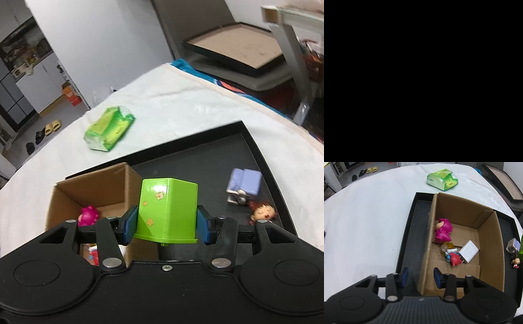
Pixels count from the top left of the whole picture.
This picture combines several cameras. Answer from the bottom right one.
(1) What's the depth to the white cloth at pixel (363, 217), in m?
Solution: 0.282 m
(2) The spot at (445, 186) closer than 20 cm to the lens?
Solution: No
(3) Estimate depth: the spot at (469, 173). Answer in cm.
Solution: 42.3 cm
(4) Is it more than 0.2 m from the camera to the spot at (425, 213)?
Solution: Yes
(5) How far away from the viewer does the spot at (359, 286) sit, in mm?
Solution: 68 mm
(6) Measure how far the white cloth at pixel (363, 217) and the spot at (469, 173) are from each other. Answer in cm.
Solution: 59.4 cm
